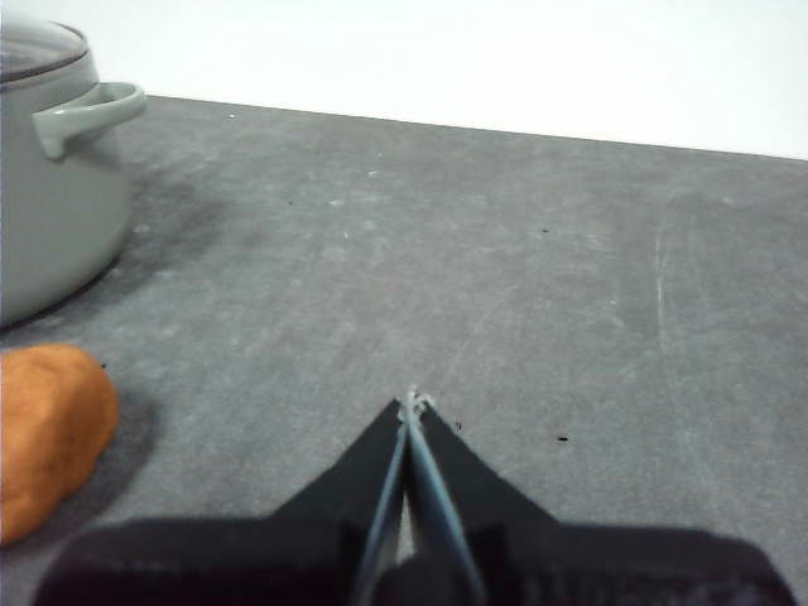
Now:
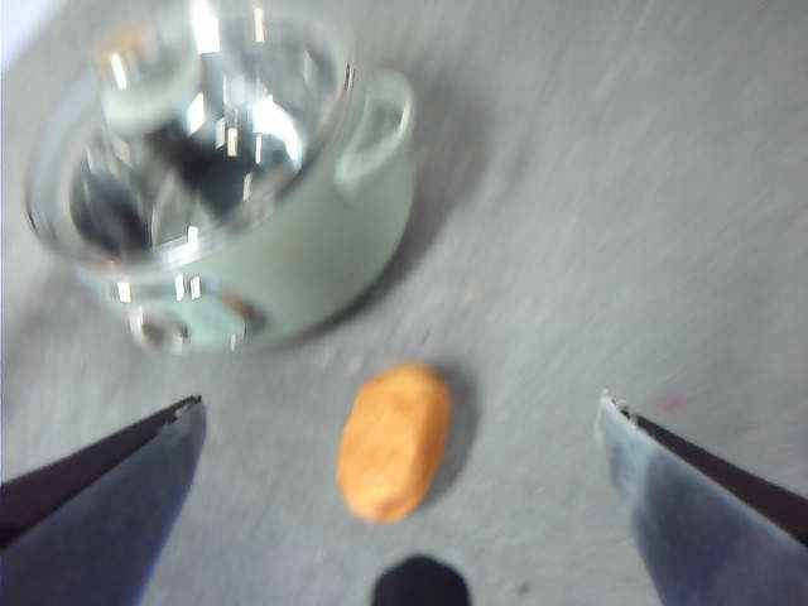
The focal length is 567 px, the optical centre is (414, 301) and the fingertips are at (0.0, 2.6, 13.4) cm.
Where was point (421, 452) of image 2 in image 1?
[59, 415]
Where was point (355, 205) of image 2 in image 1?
[58, 165]
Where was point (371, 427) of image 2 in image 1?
out of view
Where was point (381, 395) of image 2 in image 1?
[20, 355]
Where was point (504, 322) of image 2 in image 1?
[208, 355]
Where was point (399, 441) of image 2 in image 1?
[30, 396]
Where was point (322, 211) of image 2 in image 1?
[16, 149]
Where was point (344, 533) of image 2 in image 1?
out of view
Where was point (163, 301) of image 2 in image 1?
out of view
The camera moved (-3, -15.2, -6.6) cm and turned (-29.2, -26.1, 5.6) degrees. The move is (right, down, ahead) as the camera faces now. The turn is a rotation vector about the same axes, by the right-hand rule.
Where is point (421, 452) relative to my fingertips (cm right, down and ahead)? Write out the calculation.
Match in image 1: (59, 415)
Lens distortion: small
With the camera's turn undone = (59, 415) rotated by (29.2, 26.1, -5.6) degrees = (353, 137)
Disparity in y = 137 - 452 = -315 px
Pixels from centre = 137 - 301 = -164 px
Depth = (focal length * move down - pixels from centre * move ahead) / disparity = (567 * (-15.2) - (-164) * (-6.6)) / (-315) = (-8618.4 - 1082.4) / (-315) = -9700.8 / (-315) = 30.8 cm
Right of the camera = (x - centre x) * depth / focal length = (421 - 414) * 30.8 / 567 = 0.4 cm
Down from the camera = (y - centre y) * depth / focal length = (452 - 301) * 30.8 / 567 = 8.2 cm
Offset = (right, down, depth) - fingertips = (0.4, 8.2, 30.8) - (0.0, 2.6, 13.4) = (0.4, 5.6, 17.4) cm
Between the fingers? no
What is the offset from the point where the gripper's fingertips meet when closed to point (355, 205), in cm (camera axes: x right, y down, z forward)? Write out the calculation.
Match in image 1: (58, 165)
Lens distortion: small
With the camera's turn undone = (58, 165) rotated by (29.2, 26.1, -5.6) degrees = (286, -126)
Disparity in y = -126 - 205 = -331 px
Pixels from centre = -126 - 301 = -427 px
Depth = (focal length * move down - pixels from centre * move ahead) / disparity = (567 * (-15.2) - (-427) * (-6.6)) / (-331) = (-8618.4 - 2818.2) / (-331) = -11436.6 / (-331) = 34.6 cm
Right of the camera = (x - centre x) * depth / focal length = (355 - 414) * 34.6 / 567 = -3.6 cm
Down from the camera = (y - centre y) * depth / focal length = (205 - 301) * 34.6 / 567 = -5.9 cm
Offset = (right, down, depth) - fingertips = (-3.6, -5.9, 34.6) - (0.0, 2.6, 13.4) = (-3.6, -8.5, 21.2) cm
Between the fingers? no
